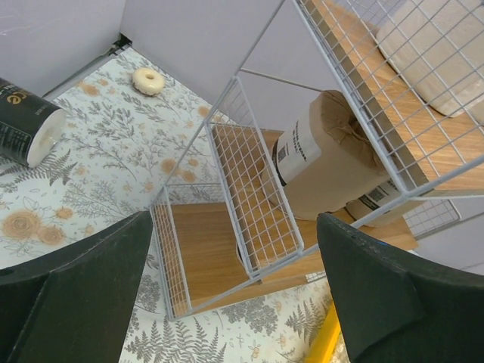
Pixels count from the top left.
Suppose the black-wrapped paper towel roll at x=32, y=121 stays put and the gripper edges right from the camera's view. Does the gap between them shrink?
No.
If you edit the photo so the black-wrapped paper towel roll at x=32, y=121 and the printed tan roll at x=327, y=162 trade places, would the black-wrapped paper towel roll at x=32, y=121 then be on the left or right of the printed tan roll at x=327, y=162?
Right.
Would the black-wrapped paper towel roll at x=32, y=121 need a longer hook than the printed tan roll at x=327, y=162 to pull it in to the camera?
Yes.
